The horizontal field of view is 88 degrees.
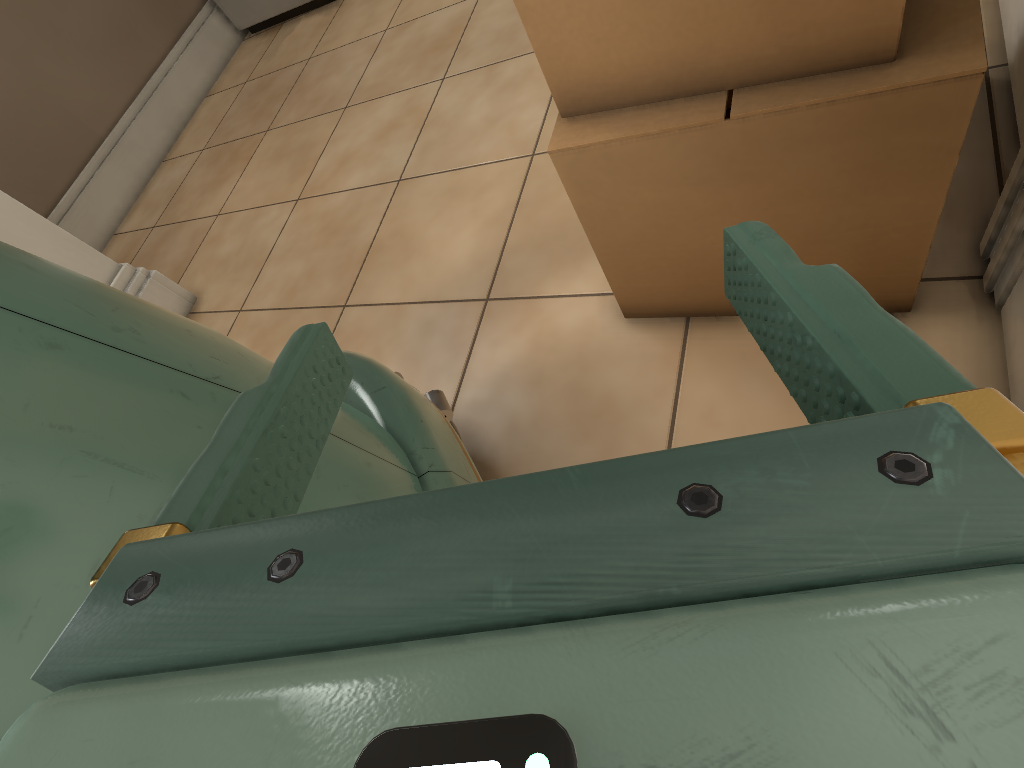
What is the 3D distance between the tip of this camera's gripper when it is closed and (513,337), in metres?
0.605

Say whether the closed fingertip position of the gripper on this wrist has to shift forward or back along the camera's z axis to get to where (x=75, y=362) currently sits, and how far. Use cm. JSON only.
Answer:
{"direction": "forward", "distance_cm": 5.6}

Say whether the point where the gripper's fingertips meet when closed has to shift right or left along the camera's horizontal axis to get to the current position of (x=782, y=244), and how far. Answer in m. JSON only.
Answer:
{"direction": "right", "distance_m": 0.059}

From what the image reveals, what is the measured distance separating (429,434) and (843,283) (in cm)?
35.3

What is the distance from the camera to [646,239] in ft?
1.785

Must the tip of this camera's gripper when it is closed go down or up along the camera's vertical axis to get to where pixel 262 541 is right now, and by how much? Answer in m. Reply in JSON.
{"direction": "down", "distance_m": 0.043}

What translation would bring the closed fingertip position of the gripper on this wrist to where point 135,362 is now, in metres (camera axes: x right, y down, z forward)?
(-0.166, 0.012, 0.079)

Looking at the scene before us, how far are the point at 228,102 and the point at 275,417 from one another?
202.9 cm

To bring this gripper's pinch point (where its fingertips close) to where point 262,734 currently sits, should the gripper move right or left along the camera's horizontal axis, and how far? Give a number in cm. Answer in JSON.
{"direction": "left", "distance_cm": 2.6}

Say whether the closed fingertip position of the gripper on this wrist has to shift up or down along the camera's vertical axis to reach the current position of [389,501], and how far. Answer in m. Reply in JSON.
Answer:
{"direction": "down", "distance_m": 0.037}

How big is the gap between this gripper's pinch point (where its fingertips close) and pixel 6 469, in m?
0.174

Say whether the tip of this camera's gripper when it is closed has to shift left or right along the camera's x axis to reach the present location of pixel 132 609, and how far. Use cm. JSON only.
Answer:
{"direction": "left", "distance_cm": 5.0}

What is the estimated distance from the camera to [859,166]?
1.346 feet

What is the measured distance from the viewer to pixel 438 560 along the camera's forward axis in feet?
0.200

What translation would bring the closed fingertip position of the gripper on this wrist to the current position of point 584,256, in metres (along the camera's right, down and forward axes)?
(0.102, -0.162, 0.616)

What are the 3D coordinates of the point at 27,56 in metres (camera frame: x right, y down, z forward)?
(-1.307, -0.883, 1.437)

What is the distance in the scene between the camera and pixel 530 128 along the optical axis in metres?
0.962

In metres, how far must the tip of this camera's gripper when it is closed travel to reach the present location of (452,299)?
0.709

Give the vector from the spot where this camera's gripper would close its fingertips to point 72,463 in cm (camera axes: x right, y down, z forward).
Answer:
(-15.8, 5.0, 3.7)

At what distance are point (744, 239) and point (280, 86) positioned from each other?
1843 millimetres
